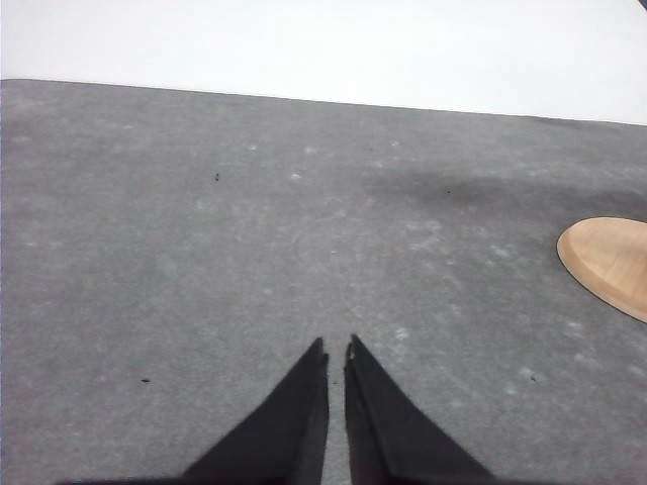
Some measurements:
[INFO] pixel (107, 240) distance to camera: 13.7 in
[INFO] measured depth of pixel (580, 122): 29.4 in
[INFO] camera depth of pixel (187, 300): 11.9 in
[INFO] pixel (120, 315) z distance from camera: 11.2 in
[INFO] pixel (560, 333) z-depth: 12.3 in
